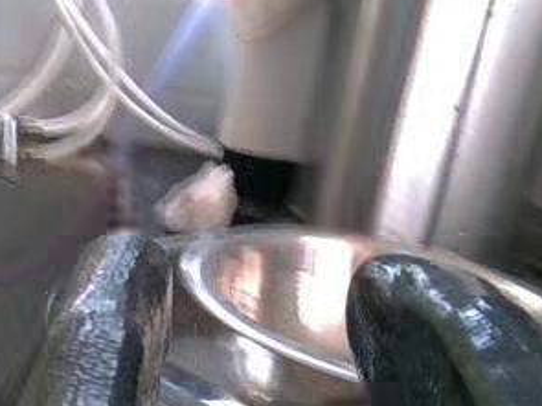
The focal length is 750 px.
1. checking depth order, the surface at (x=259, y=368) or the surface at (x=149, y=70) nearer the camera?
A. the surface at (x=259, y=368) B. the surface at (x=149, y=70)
A.
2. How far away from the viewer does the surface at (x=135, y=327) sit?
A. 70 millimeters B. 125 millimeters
A.
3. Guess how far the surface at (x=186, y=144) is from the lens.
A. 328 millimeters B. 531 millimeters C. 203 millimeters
B.
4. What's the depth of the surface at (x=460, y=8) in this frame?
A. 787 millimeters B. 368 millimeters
B.
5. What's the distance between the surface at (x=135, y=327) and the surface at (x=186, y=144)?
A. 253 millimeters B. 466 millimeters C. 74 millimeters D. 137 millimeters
B.
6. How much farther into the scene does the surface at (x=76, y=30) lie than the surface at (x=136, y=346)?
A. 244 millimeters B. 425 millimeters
B.
